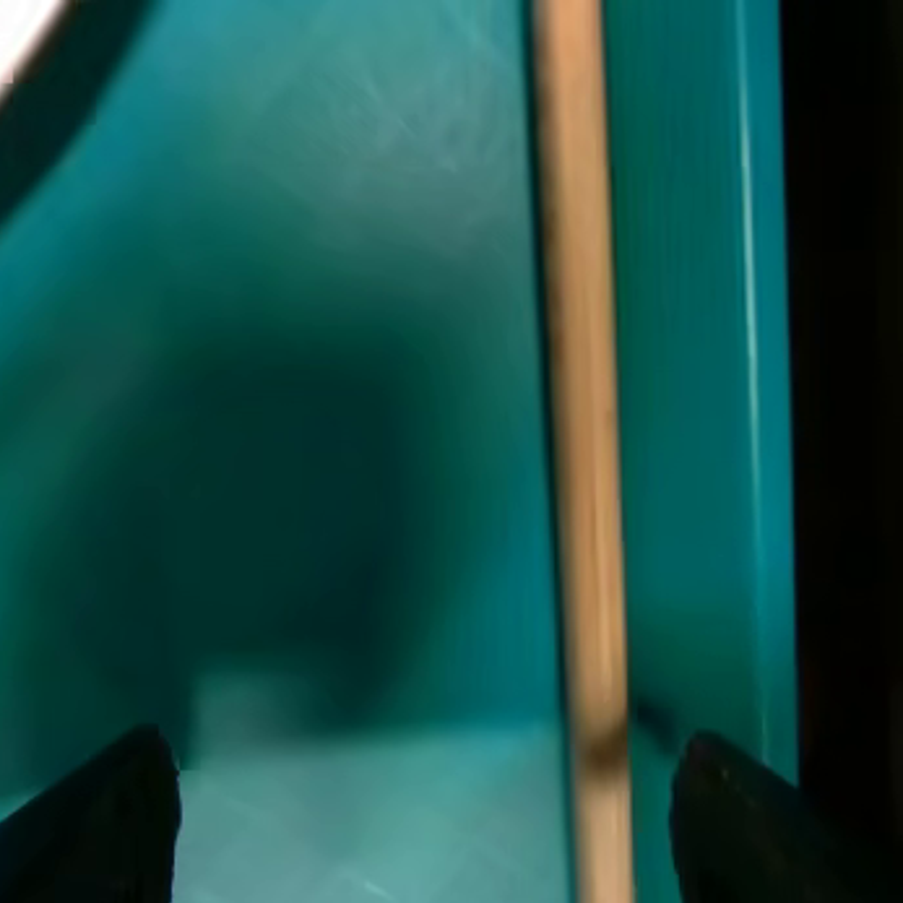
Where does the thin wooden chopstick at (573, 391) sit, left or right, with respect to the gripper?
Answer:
right
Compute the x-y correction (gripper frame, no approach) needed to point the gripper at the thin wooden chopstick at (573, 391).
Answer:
18 millimetres to the right, then 37 millimetres up
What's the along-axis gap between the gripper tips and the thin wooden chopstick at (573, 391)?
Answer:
23 millimetres
